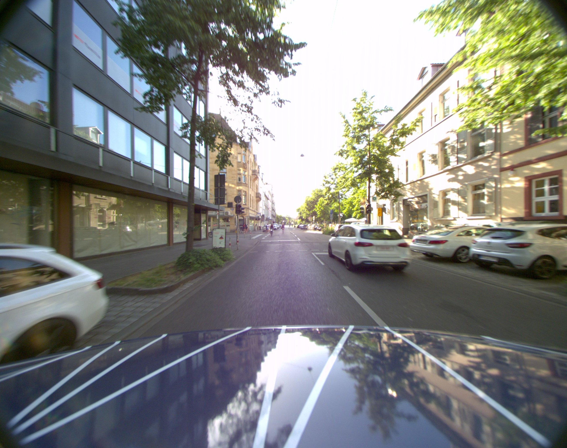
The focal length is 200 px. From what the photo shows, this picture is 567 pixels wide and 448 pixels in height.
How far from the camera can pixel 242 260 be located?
9.57 meters

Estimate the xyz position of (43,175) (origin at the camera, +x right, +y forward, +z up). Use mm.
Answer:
(-6122, 5051, 1292)

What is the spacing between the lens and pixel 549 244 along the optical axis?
5.32 metres

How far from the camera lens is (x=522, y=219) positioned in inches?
413

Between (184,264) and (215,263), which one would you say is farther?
(215,263)

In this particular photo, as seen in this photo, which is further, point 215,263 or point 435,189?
point 435,189

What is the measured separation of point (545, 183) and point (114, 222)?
2017 centimetres

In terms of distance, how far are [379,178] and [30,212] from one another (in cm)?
1982

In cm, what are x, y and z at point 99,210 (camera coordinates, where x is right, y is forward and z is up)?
(-737, 792, 62)

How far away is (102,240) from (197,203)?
6.02m

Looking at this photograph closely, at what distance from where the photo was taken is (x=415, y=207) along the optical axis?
766 inches

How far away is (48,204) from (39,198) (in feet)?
0.93

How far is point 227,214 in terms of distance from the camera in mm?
35009

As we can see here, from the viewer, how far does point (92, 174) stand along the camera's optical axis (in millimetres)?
6199

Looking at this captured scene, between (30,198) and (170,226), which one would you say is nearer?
(30,198)

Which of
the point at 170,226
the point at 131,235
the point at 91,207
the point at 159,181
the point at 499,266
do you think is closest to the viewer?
the point at 499,266

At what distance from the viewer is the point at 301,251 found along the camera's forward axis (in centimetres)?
1184

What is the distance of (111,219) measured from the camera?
8.46 m

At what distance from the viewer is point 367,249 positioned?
5.26 meters

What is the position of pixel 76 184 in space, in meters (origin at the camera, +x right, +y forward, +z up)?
(-6.68, 6.38, 1.32)

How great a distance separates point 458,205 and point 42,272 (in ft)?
64.5

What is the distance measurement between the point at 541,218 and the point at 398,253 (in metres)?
10.8

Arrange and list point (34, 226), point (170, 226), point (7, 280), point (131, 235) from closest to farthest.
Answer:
point (7, 280) → point (34, 226) → point (131, 235) → point (170, 226)
